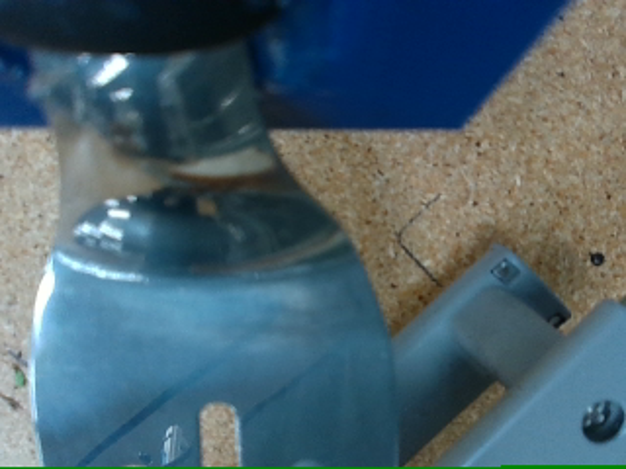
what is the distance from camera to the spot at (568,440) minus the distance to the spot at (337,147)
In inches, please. Around -2.3 inches.
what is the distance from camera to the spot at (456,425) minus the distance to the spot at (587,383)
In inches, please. Around 2.6 inches.
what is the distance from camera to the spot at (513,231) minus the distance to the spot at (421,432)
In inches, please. Around 0.8 inches.
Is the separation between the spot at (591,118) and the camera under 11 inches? Yes.
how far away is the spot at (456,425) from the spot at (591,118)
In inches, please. Around 3.3 inches.
